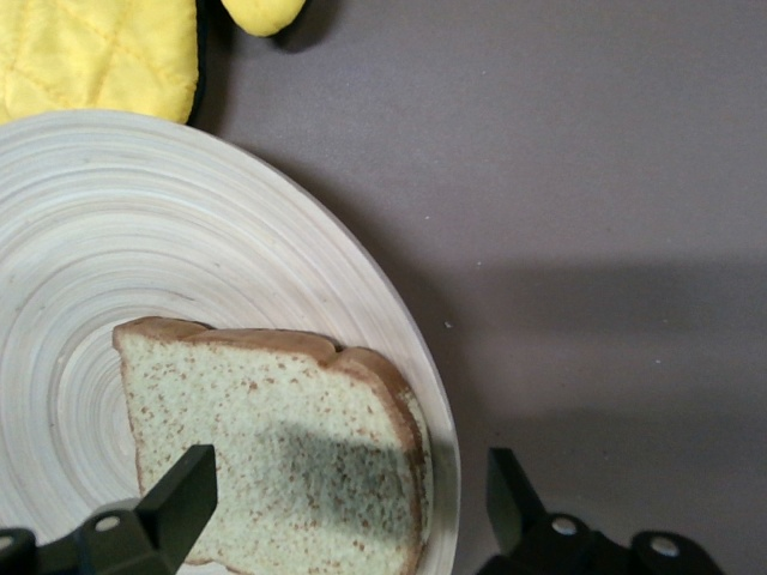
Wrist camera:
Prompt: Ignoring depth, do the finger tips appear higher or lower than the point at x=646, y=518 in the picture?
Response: Higher.

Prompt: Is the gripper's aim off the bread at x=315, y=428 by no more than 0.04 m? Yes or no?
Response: Yes.

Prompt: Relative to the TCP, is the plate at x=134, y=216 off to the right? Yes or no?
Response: No.

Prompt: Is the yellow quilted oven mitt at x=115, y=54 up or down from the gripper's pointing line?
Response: Up.

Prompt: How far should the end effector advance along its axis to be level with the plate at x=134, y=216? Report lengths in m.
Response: 0.045 m.

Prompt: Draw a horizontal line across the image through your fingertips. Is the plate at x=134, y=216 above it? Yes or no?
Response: Yes.

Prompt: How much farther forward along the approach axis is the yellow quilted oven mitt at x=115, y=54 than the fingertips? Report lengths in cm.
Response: 4.1 cm.

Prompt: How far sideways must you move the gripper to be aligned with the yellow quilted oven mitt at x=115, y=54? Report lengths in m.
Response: Left 0.098 m.

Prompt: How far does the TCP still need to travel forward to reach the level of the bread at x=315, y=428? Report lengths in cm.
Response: 0.6 cm.

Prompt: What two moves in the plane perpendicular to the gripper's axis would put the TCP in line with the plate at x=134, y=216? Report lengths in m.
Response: Left 0.097 m and up 0.087 m.

